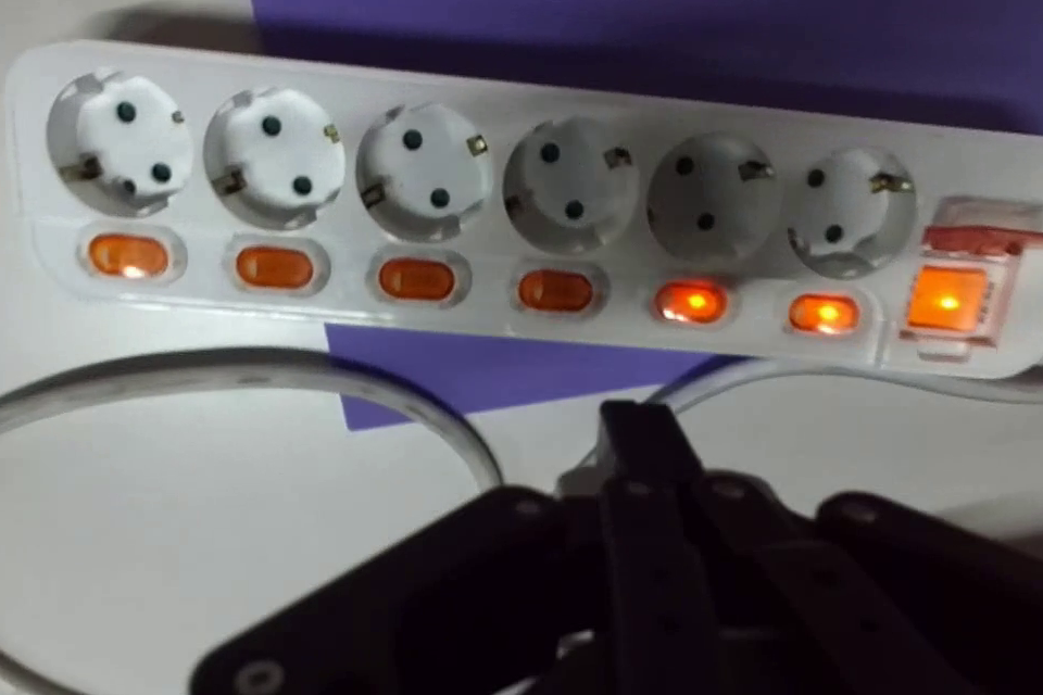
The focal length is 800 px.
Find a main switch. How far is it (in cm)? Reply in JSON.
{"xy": [947, 300], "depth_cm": 24.6}
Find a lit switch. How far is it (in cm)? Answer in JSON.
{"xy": [689, 300], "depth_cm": 24.2}
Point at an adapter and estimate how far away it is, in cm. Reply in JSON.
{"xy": [499, 245], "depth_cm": 23.6}
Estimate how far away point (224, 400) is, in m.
0.285
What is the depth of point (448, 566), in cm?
10.5
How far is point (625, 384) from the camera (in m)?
0.290
